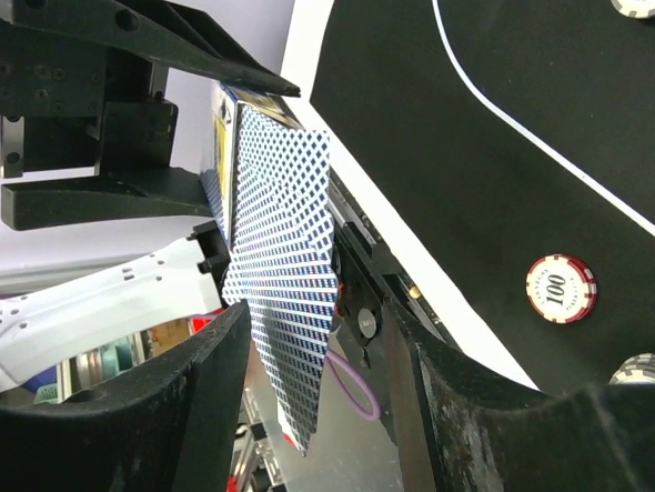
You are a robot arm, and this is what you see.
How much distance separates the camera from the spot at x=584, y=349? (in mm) Maybe 249 mm.
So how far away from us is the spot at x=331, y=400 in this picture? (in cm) 54.6 cm from the camera.
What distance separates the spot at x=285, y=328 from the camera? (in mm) Somewhere near 139 mm.
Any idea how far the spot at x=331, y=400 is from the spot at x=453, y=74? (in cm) I get 40.3 cm.
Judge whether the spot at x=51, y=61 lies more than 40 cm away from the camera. No.
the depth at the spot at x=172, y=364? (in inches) The depth is 3.6 in.
